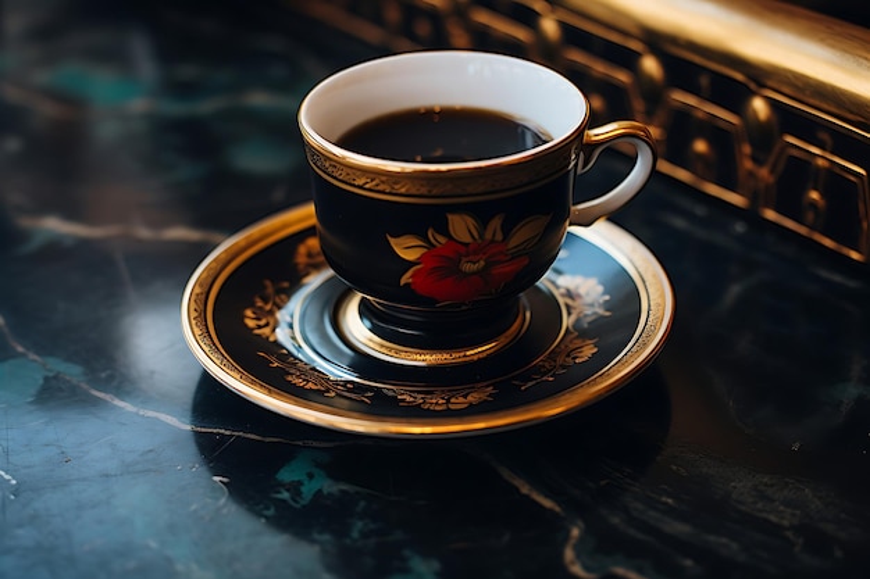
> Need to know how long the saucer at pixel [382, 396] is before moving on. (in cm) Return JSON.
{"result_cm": 14.2}
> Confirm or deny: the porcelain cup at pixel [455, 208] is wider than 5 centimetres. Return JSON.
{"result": true}
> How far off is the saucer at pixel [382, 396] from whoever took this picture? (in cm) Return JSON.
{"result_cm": 47.6}
